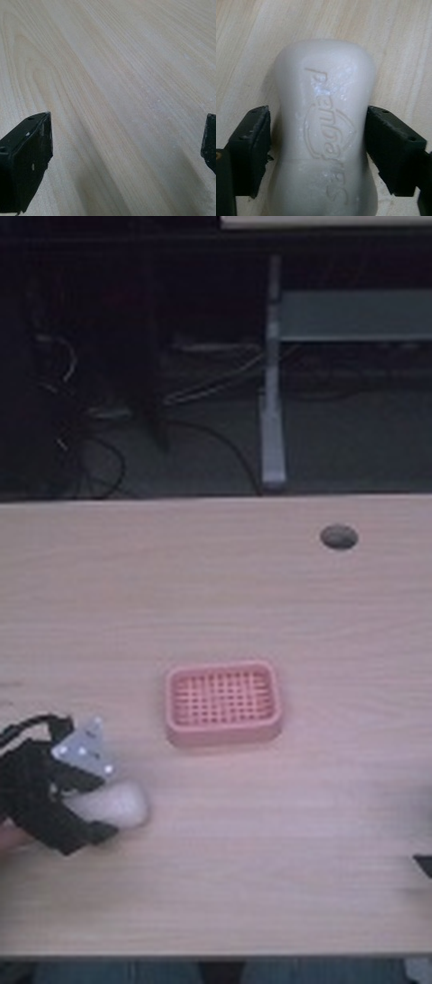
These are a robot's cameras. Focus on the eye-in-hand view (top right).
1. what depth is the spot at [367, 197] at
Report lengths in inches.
Its depth is about 3.0 inches.
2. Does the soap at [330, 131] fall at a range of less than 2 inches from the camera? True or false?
False
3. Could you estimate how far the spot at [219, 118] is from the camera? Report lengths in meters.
Roughly 0.110 meters from the viewpoint.
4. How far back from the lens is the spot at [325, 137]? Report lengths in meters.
Close to 0.084 meters.
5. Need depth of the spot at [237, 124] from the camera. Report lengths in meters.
I'd say 0.111 meters.
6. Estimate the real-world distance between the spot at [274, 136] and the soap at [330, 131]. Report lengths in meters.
Around 0.031 meters.
